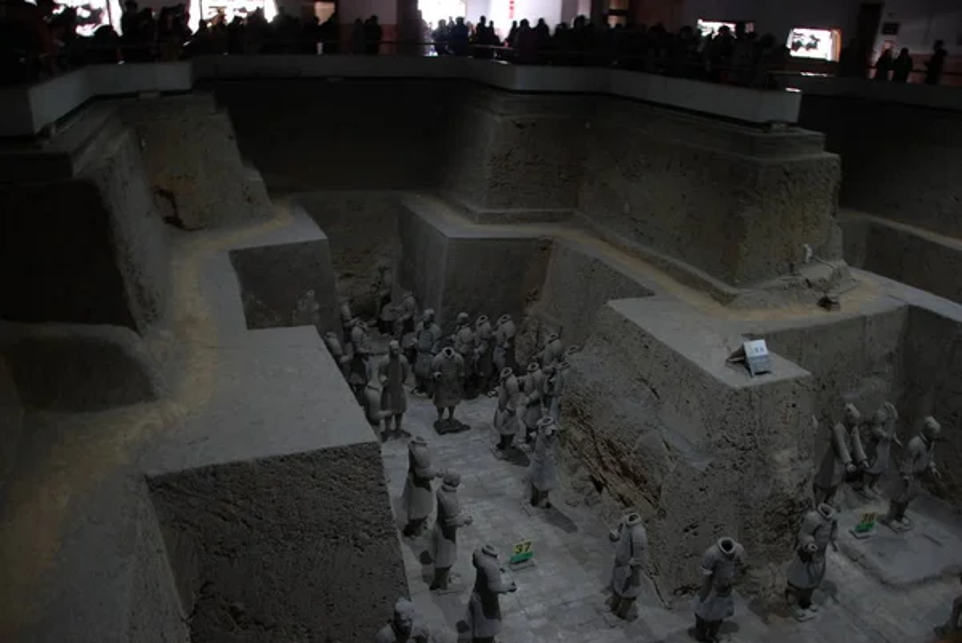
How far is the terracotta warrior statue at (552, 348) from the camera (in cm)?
832.8
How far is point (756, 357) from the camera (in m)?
5.98
